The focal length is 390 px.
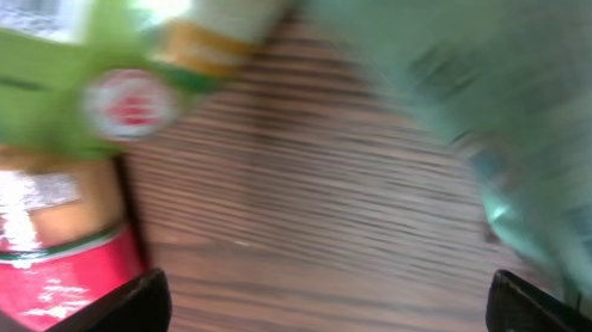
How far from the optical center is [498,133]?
0.294 feet

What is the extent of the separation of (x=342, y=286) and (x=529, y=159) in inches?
3.00

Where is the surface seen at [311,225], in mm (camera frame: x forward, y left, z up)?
(128, -5, -19)

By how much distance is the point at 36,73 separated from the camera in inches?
2.79

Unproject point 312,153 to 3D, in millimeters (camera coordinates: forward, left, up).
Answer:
(114, -5, 4)

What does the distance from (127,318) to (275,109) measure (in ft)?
0.203

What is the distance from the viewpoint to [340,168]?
0.113m

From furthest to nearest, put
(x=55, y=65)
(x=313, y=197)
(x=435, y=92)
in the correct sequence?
(x=313, y=197), (x=435, y=92), (x=55, y=65)

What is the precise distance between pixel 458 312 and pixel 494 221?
0.039 m

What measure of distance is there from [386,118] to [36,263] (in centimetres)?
12.6

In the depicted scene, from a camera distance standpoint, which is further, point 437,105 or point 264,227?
point 264,227

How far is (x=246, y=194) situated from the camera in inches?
5.20

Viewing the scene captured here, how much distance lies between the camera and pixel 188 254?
161 millimetres

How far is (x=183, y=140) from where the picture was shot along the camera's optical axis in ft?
0.428

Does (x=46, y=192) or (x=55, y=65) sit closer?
(x=55, y=65)

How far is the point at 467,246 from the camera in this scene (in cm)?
10.9

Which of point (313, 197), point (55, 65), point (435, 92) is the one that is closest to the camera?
point (55, 65)

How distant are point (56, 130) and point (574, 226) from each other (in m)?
0.116

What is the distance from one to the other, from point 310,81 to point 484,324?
9.5 centimetres

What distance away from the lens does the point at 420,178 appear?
0.104 m

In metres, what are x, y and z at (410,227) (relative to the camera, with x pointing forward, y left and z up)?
(0.114, -0.034, -0.018)

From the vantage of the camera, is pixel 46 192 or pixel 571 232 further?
pixel 46 192

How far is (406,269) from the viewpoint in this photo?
4.82 inches
